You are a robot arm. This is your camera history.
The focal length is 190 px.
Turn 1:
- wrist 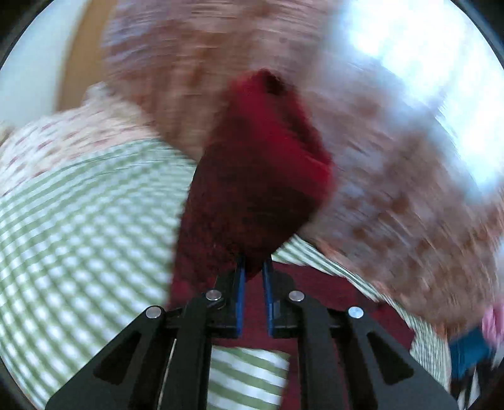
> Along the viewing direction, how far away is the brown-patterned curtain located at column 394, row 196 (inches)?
14.1
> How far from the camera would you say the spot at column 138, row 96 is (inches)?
17.6
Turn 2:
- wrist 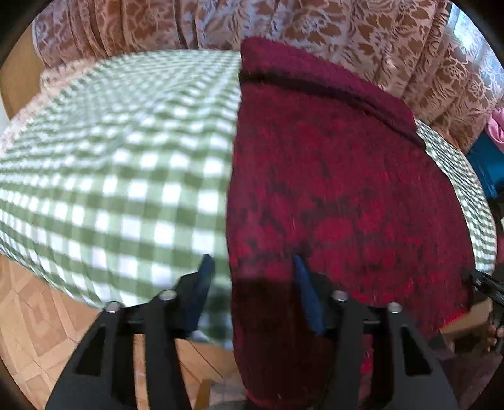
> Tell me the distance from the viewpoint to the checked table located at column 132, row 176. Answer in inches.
4.9
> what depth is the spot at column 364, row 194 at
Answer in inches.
6.1
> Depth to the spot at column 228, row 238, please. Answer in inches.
4.8
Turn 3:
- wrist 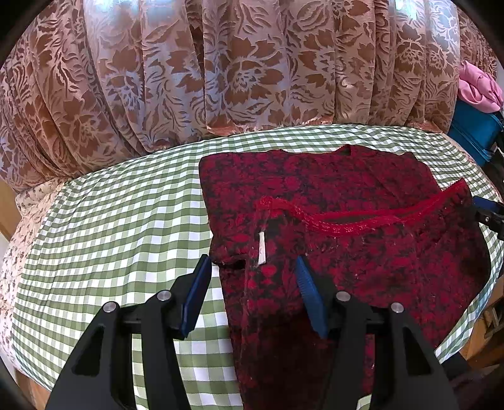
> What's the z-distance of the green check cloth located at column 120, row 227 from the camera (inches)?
10.8
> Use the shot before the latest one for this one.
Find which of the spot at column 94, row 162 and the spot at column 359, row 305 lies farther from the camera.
spot at column 94, row 162
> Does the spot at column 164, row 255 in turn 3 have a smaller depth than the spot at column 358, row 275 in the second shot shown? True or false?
false
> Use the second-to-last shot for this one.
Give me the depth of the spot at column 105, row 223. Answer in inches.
4.2
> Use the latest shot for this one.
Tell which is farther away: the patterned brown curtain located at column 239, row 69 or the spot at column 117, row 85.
patterned brown curtain located at column 239, row 69
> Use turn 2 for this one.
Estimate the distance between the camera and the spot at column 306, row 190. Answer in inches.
5.7
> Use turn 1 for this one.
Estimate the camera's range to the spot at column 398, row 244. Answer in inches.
14.9
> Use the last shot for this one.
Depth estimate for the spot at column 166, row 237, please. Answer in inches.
9.7
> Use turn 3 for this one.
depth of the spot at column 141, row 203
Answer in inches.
12.0
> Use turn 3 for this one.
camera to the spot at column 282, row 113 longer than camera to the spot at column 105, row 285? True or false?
true
